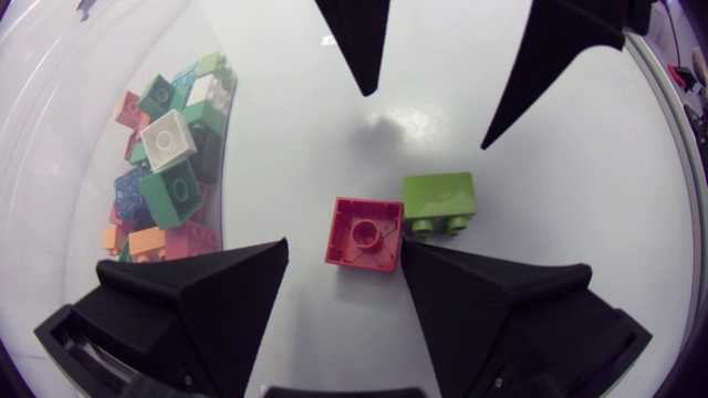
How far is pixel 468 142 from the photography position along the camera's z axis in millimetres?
139

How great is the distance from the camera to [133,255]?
91 millimetres

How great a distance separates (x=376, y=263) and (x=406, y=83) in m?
0.124

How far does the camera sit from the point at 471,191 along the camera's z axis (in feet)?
0.320

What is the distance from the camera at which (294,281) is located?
131mm

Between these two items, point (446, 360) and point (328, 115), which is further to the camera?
point (328, 115)

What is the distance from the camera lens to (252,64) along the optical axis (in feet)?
0.724

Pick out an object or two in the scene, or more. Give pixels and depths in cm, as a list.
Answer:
- red brick (363, 233): 12.0 cm

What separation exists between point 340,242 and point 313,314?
0.145ft

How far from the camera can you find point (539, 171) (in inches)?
4.74

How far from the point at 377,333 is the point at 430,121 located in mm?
129

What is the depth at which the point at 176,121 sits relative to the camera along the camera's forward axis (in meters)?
0.131

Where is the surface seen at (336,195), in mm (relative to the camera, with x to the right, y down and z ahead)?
(-4, 9, 146)

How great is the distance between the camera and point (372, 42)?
122mm

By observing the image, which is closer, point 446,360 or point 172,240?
point 446,360

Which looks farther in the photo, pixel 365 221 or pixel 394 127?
pixel 394 127

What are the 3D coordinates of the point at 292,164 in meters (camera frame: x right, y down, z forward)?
(-0.033, -0.010, 0.161)

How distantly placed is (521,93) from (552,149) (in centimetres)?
9.3
